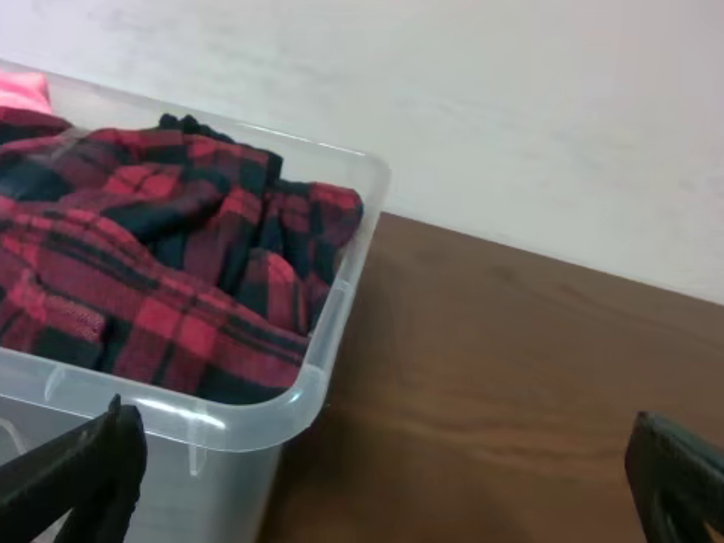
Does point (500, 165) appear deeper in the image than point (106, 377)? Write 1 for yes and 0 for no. 1
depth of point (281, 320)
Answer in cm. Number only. 21.1
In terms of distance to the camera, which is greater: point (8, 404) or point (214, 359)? point (214, 359)
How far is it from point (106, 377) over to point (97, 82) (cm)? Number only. 61.6
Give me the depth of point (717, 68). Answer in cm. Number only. 49.0
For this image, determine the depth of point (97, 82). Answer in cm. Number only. 62.9
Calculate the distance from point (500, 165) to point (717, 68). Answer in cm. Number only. 24.0
